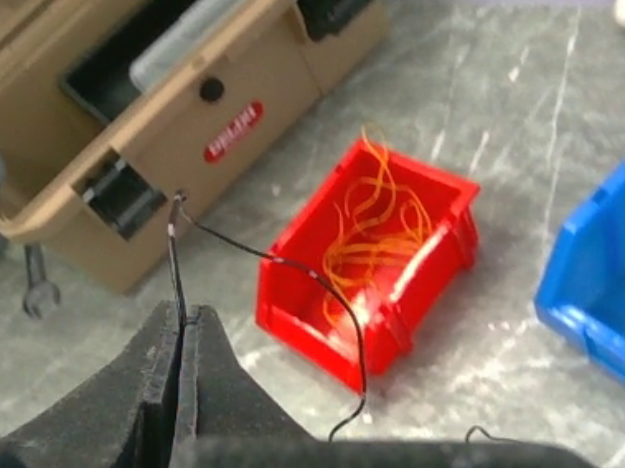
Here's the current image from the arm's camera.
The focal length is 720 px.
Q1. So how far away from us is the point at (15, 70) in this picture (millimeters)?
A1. Roughly 721 mm.

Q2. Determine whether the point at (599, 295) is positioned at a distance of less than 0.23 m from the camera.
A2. No.

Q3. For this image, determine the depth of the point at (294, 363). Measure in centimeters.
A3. Roughly 62.9 cm.

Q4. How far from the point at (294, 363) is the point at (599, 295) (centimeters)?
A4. Roughly 24.6 cm.

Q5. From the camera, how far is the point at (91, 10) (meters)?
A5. Roughly 0.741 m.

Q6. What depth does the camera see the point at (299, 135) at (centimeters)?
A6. Roughly 76.5 cm.

